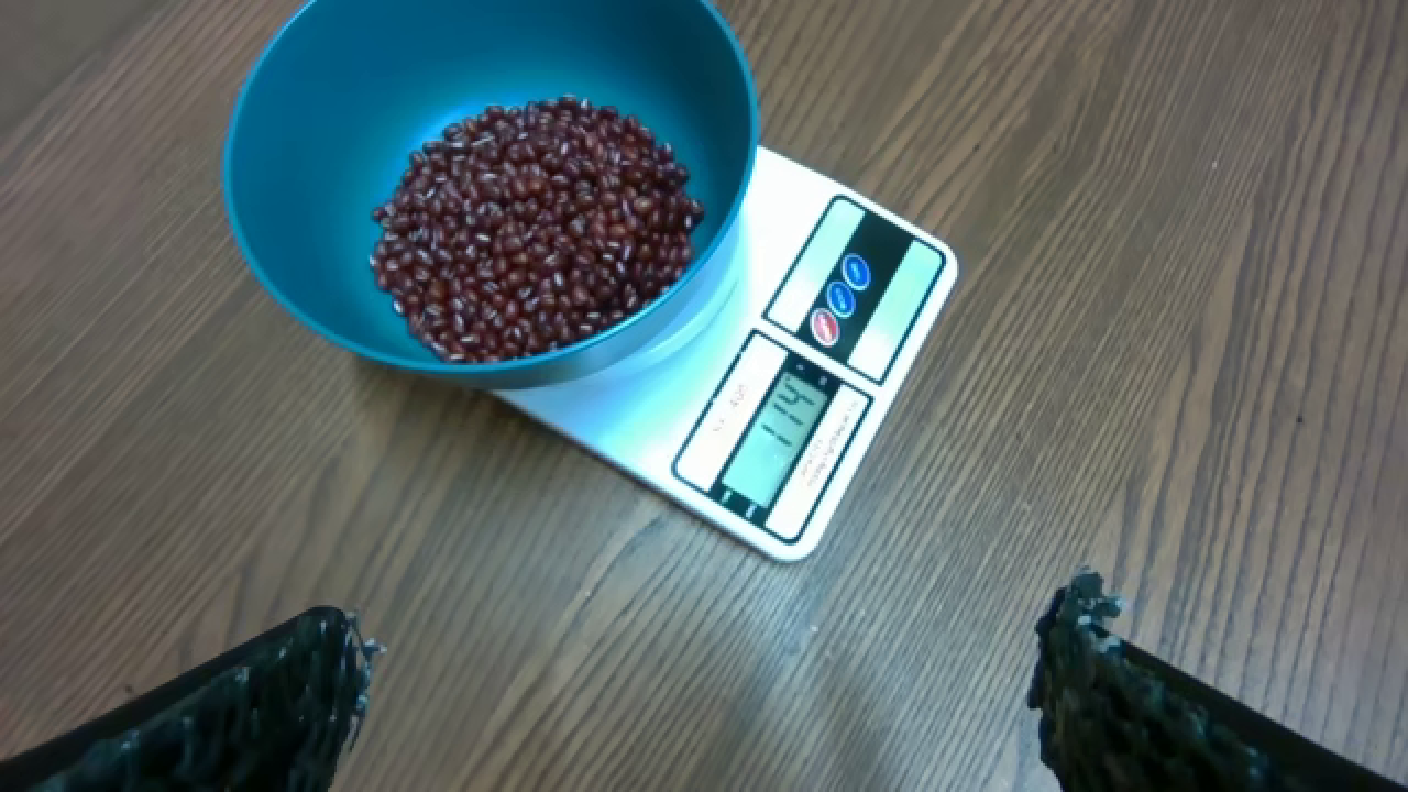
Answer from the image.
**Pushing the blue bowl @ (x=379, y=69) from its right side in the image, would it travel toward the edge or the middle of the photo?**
the edge

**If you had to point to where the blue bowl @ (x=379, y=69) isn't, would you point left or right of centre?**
right

